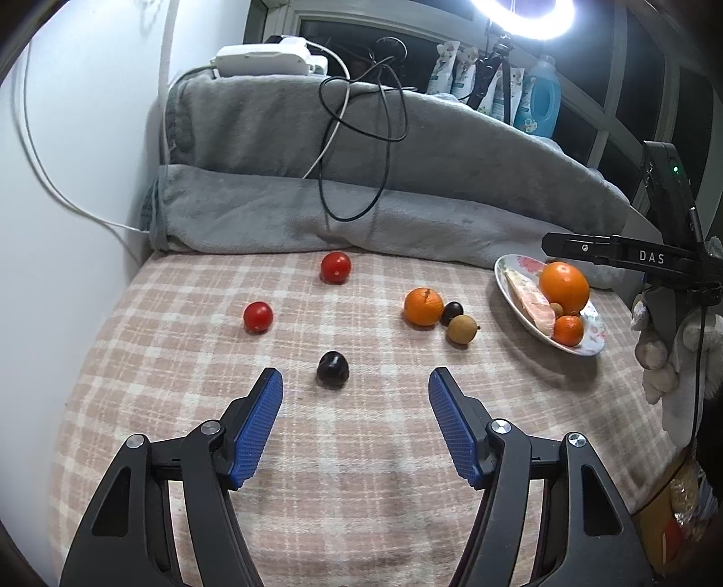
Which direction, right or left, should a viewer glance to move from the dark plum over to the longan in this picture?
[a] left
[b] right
[b] right
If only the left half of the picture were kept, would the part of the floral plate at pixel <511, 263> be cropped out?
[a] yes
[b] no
[a] yes
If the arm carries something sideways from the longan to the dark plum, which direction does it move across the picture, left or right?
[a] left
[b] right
[a] left
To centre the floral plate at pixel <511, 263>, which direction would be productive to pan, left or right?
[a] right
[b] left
[a] right
